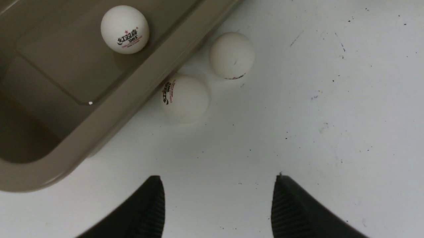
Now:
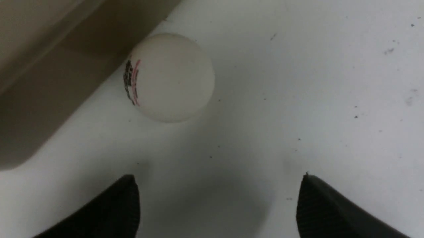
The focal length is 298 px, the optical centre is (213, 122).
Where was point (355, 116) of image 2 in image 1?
[286, 138]
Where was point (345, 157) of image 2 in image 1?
[277, 162]
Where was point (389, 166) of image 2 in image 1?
[302, 168]
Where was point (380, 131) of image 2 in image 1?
[300, 147]
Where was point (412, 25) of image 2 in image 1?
[332, 81]
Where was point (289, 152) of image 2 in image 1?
[244, 157]
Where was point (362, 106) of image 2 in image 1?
[291, 132]
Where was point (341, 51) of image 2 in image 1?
[283, 97]
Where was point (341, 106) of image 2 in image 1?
[278, 131]
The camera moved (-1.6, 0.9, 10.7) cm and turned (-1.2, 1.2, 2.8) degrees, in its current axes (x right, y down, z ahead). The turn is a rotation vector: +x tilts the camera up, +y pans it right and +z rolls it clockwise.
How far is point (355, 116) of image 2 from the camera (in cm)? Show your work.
Same point in image 1: (286, 138)
Lens distortion: small
With the camera's turn undone = (286, 138) rotated by (1.2, -1.2, -2.8) degrees = (280, 128)
Disparity in x = 280 − 355 = -75 px
Pixels from centre = 280 − 213 = 67 px
Depth = (focal length × move right − pixels from centre × move ahead) / disparity = (298 × (-1.6) − 67 × 10.7) / (-75) = (-476.8 − 716.9) / (-75) = -1193.7 / (-75) = 15.9 cm
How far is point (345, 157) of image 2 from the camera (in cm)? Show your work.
Same point in image 1: (277, 162)
Lens distortion: small
With the camera's turn undone = (277, 162) rotated by (1.2, -1.2, -2.8) degrees = (272, 153)
Disparity in x = 272 − 345 = -73 px
Pixels from centre = 272 − 213 = 59 px
Depth = (focal length × move right − pixels from centre × move ahead) / disparity = (298 × (-1.6) − 59 × 10.7) / (-73) = (-476.8 − 631.3) / (-73) = -1108.1 / (-73) = 15.2 cm
